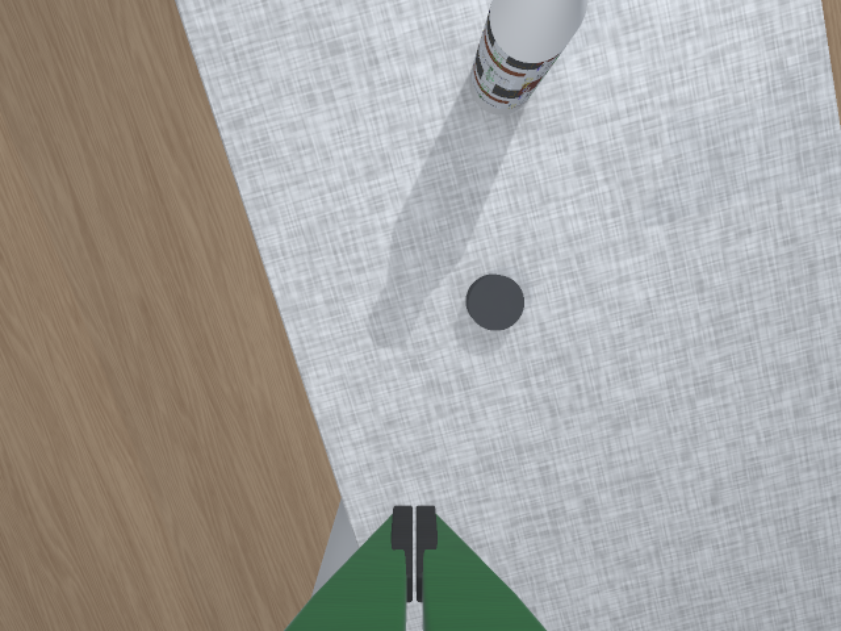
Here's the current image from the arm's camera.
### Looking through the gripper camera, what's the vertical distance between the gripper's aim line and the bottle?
8.1 inches up

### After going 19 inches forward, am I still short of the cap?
no

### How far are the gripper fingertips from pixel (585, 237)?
12.6 inches

